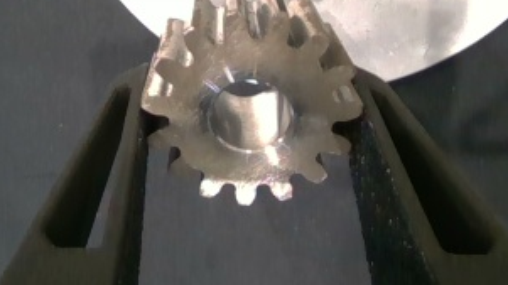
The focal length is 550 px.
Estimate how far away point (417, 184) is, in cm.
9.4
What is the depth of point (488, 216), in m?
0.081
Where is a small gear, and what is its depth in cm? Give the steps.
Location: (245, 129)
Edges: (178, 19), (320, 161)
Span in pixels = √((320 - 178)² + (161 - 19)²) = 201 px
Real span ≈ 4.1 cm
Depth = focal length × real span / span in pixels = 550 × 4.1 / 201 = 11.2 cm
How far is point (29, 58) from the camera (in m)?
0.167
